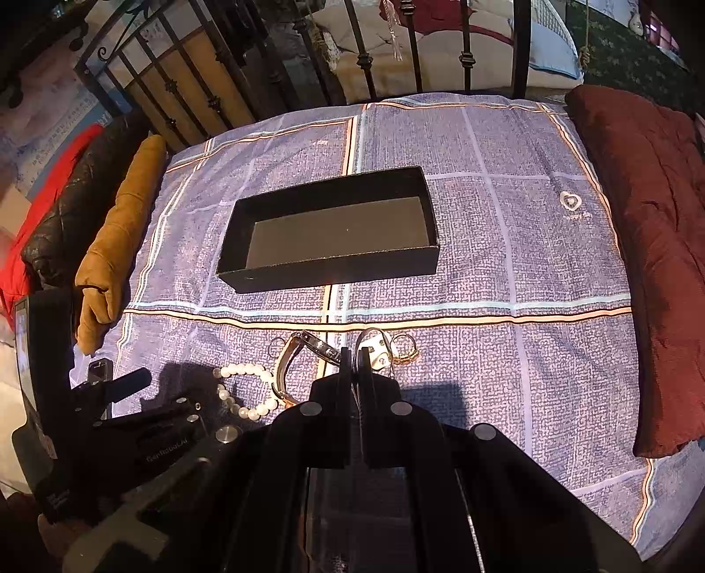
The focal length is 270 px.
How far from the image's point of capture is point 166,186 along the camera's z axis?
417 millimetres

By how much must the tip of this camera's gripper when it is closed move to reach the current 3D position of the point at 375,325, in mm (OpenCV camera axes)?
(18, -4, 90)

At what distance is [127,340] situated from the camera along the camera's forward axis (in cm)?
27.0

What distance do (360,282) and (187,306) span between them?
0.196 m

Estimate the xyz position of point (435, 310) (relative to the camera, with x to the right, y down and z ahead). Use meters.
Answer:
(0.067, 0.021, 0.210)

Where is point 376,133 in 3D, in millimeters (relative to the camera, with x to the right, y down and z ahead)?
(34, -204, 325)

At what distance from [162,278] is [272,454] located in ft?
1.117

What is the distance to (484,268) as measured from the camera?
0.694 ft

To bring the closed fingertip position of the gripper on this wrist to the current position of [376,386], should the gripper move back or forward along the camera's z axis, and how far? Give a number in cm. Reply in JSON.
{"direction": "back", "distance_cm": 3.2}

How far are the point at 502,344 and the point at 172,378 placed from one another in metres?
0.312

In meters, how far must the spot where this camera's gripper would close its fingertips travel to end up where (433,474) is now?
0.079

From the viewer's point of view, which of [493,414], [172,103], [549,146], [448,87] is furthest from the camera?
[448,87]

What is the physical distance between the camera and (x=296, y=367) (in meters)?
0.214

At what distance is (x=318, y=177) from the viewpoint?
314 mm

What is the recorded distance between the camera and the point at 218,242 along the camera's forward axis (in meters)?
0.301

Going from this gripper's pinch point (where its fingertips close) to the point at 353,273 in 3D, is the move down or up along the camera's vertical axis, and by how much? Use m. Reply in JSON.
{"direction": "up", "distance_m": 0.046}

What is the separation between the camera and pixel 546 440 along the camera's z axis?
0.440 feet

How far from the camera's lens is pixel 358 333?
21.6cm

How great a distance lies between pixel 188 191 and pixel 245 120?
433 mm

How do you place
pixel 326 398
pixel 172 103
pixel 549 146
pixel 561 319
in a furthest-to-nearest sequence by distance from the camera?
pixel 172 103 > pixel 549 146 > pixel 561 319 > pixel 326 398

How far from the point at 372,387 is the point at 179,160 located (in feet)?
1.927

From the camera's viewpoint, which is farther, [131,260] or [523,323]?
[131,260]

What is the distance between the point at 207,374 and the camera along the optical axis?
0.223m

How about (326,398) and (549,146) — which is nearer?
(326,398)

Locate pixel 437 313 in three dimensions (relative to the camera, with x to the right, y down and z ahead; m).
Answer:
(0.068, 0.023, 0.208)

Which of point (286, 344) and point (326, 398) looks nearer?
point (326, 398)

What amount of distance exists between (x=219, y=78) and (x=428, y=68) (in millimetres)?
728
